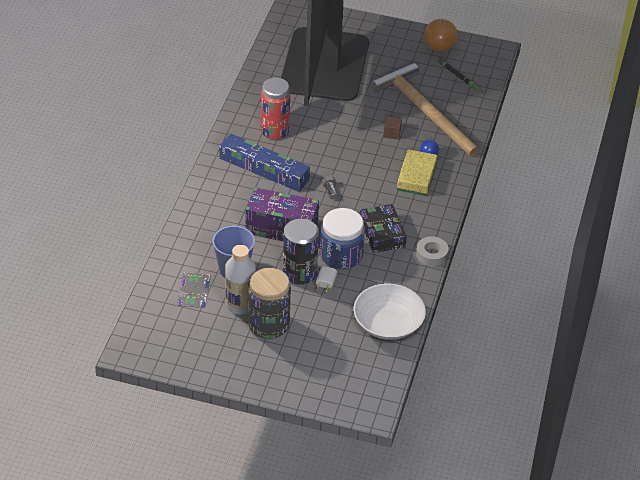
estimated depth of the can @ x=300, y=251 - 3.44 m
depth at the bolt @ x=330, y=186 - 3.67 m
the box @ x=277, y=212 depth estimate - 3.55 m
point x=191, y=196 range from camera - 3.67 m
point x=290, y=230 distance to camera - 3.44 m
Distance (the can @ x=300, y=251, the bolt @ x=330, y=186) - 0.28 m
